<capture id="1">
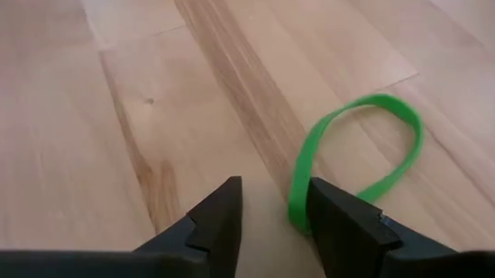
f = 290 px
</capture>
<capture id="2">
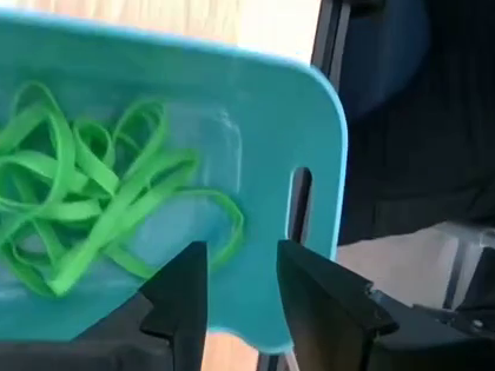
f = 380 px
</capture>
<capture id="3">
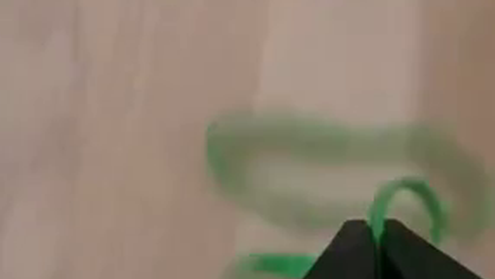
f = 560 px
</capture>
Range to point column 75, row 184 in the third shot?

approx. 15.6 centimetres

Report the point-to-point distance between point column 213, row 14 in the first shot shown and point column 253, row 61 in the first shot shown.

approx. 3.8 centimetres

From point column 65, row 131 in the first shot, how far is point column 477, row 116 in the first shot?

approx. 18.2 centimetres

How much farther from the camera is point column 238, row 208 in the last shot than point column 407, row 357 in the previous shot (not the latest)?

9.3 centimetres

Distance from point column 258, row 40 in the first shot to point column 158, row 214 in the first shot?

approx. 9.8 centimetres

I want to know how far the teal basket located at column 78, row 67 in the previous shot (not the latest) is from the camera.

approx. 12.5 centimetres

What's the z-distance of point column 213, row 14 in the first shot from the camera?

approx. 15.8 centimetres

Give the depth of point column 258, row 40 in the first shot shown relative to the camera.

approx. 15.1 centimetres

